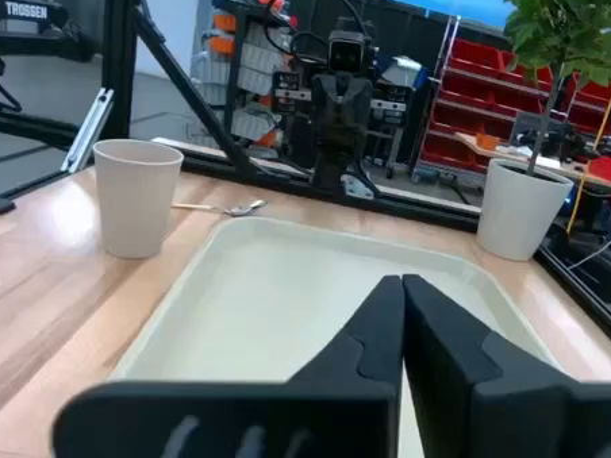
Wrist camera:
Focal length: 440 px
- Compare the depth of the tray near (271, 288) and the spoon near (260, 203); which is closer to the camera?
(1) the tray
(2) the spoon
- 1
